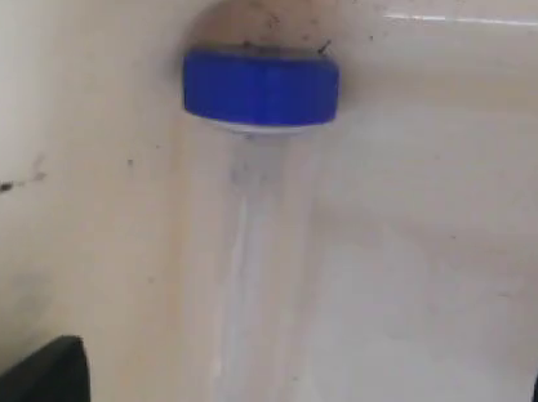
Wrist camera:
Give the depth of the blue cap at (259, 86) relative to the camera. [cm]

12.3 centimeters.

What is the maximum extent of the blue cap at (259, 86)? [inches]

Around 1.3 inches, longest side.

